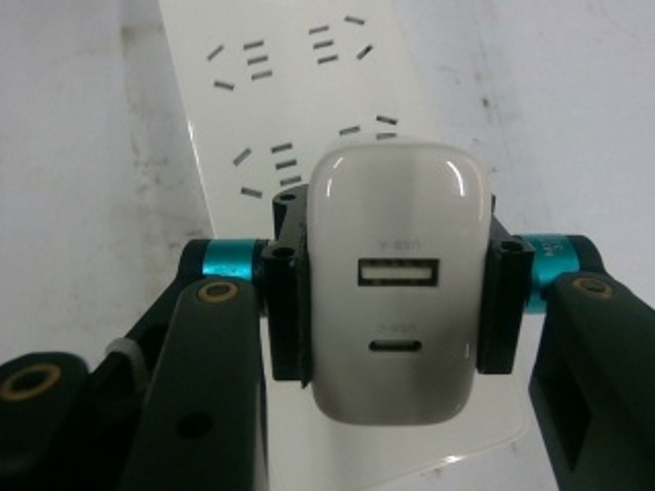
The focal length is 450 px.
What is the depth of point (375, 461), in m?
0.142
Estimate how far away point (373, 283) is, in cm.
8.9
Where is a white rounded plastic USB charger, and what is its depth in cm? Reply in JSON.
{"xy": [394, 281], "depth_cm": 8.9}
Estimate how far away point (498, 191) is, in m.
0.191
